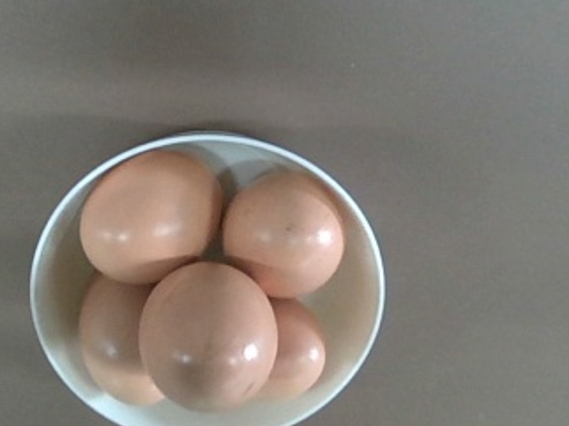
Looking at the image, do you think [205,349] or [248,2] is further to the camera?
[248,2]

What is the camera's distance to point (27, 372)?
0.286 meters

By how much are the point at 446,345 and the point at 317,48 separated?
0.463 feet

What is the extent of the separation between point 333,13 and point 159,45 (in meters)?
0.062

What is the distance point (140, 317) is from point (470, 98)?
0.145 m

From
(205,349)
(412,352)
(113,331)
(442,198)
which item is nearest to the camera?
(205,349)

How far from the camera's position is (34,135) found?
0.247m

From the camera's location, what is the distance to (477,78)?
0.260m

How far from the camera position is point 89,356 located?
236 mm

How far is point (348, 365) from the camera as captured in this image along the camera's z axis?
0.820ft

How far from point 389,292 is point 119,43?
0.148m

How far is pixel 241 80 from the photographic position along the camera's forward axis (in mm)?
249

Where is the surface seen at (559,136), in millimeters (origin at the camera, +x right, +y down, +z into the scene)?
(104, -29, 272)

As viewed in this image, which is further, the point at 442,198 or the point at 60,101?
the point at 442,198

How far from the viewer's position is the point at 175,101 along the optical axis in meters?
0.249

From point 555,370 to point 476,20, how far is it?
0.526 feet

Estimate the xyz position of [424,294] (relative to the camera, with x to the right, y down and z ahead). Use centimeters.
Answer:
(5.8, 3.4, 29.3)

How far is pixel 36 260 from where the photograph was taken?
0.222 metres

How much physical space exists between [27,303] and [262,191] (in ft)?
0.387

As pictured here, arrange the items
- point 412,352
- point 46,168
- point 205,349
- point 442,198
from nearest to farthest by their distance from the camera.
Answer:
point 205,349 → point 46,168 → point 442,198 → point 412,352

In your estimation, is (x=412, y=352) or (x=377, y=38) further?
(x=412, y=352)

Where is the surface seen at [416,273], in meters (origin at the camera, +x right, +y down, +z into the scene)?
(0.053, 0.025, 0.288)

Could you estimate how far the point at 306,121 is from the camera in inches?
10.16
